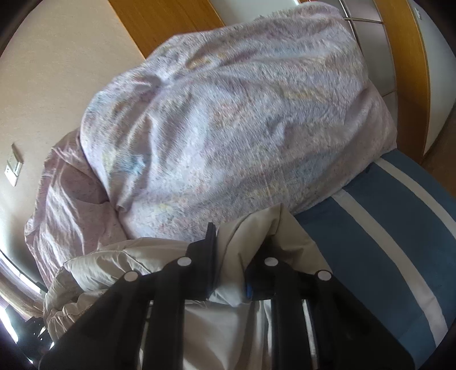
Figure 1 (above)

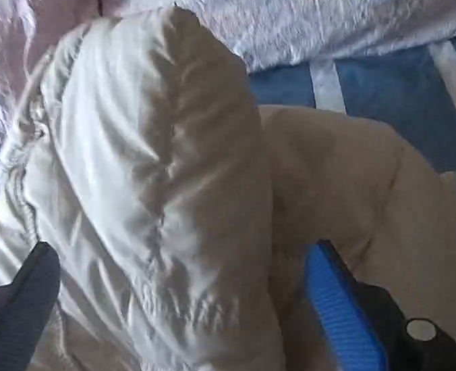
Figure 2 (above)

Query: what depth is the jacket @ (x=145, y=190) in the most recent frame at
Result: 13.4 centimetres.
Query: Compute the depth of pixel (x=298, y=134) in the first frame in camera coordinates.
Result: 19.4 centimetres.
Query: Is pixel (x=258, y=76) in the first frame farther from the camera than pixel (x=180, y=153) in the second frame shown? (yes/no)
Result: Yes.
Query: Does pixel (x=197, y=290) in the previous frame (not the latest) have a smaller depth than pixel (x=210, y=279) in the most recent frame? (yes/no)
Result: Yes.
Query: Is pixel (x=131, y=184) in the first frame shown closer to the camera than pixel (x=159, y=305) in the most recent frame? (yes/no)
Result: No.
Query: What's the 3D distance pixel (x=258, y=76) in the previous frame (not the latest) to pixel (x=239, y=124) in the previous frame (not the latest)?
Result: 6.6 centimetres.
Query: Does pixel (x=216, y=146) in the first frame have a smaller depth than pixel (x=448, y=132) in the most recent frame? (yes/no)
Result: Yes.
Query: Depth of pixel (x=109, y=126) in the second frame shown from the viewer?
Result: 14.3 centimetres.
